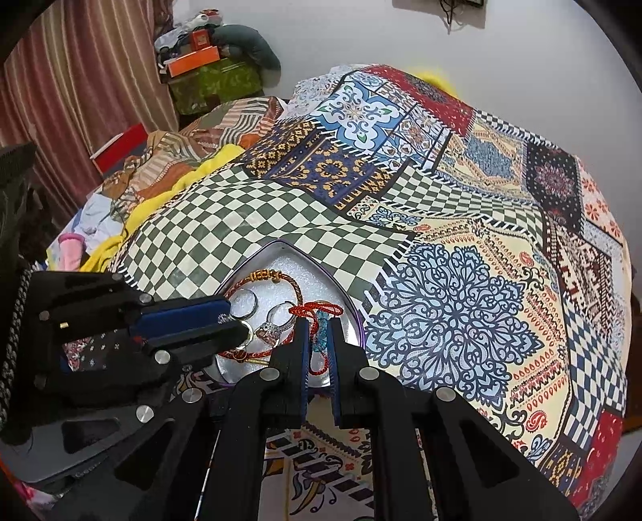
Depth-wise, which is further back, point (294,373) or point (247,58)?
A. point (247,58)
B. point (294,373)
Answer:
A
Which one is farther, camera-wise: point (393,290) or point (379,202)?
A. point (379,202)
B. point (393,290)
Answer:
A
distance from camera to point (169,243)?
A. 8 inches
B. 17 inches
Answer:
A
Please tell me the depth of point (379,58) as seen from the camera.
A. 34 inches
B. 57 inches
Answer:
A
